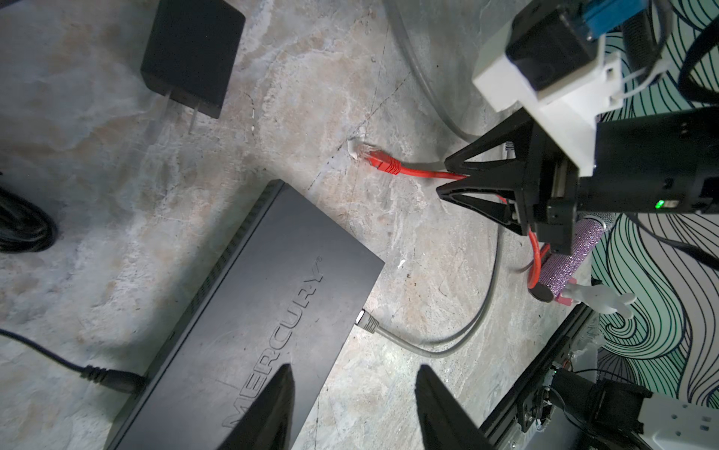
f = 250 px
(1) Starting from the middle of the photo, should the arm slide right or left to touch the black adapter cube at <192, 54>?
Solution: left
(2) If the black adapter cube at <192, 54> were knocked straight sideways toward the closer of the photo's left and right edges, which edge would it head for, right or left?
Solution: left
